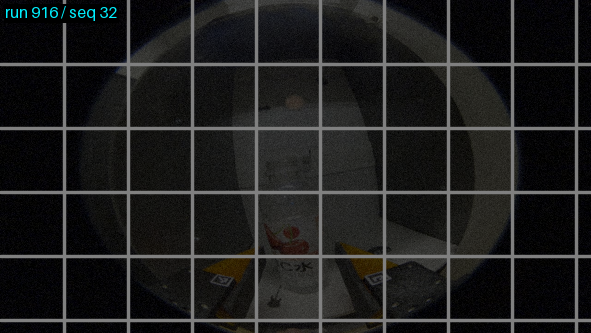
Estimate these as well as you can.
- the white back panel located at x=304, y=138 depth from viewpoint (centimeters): 40.5
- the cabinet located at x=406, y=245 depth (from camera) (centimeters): 19.5
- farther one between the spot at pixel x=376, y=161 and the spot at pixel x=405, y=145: spot at pixel x=376, y=161
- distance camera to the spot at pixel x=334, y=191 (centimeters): 39.7
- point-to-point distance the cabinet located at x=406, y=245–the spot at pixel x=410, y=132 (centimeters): 26.8
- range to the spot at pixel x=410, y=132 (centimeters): 23.6
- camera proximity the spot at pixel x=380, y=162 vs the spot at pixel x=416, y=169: spot at pixel x=416, y=169
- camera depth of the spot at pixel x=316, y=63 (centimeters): 42.6
